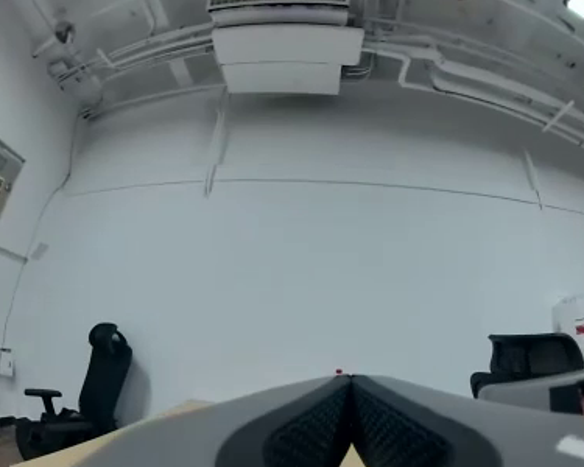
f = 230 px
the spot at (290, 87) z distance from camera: 1.72 m
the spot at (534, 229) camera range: 1.23 m
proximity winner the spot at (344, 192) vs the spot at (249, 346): the spot at (249, 346)
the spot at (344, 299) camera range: 1.25 m
